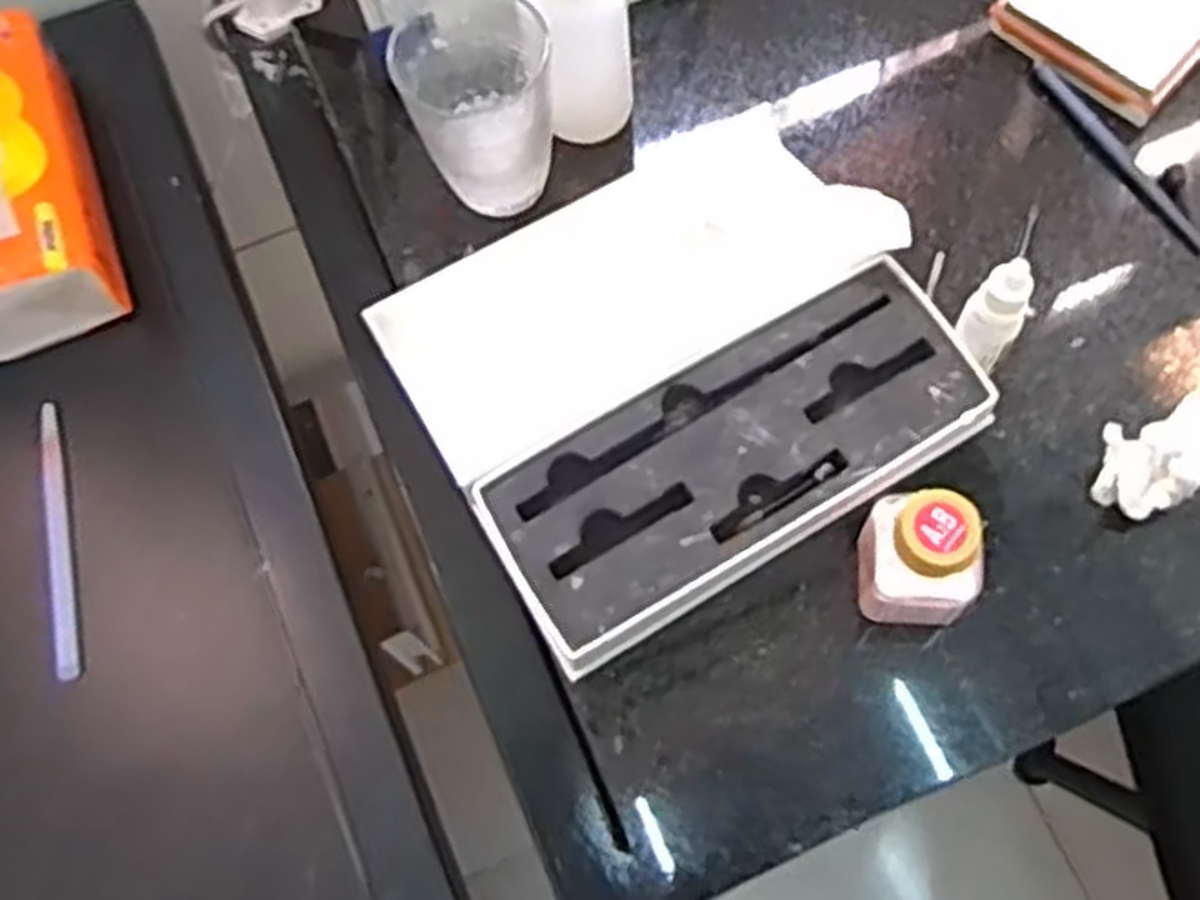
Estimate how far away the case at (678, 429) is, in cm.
50.1
